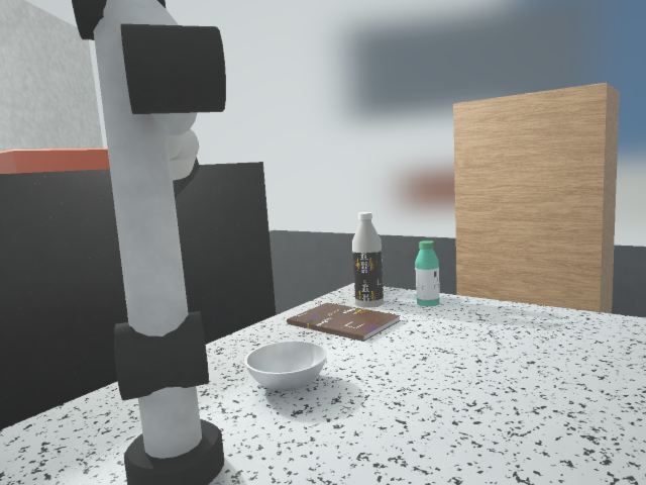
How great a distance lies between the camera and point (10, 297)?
886 millimetres

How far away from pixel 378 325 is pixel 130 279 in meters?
0.526

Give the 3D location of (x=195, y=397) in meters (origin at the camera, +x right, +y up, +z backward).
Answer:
(-0.132, -0.160, -0.487)

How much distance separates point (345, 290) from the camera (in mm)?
1179

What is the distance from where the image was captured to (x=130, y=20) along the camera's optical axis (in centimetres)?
42.2

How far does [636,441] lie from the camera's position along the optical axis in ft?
1.653

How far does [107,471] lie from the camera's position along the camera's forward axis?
1.676 ft

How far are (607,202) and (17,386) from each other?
8.134ft

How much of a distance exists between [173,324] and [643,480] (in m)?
0.470

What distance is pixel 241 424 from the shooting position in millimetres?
587

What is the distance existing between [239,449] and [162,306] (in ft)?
0.656

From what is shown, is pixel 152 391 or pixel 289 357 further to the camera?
pixel 289 357

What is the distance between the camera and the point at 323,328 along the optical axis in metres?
0.890

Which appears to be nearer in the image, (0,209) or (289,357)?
(289,357)

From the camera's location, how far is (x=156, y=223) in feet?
1.493

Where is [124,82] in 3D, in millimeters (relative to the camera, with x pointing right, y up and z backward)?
(-187, 151, -446)

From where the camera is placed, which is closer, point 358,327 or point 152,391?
point 152,391
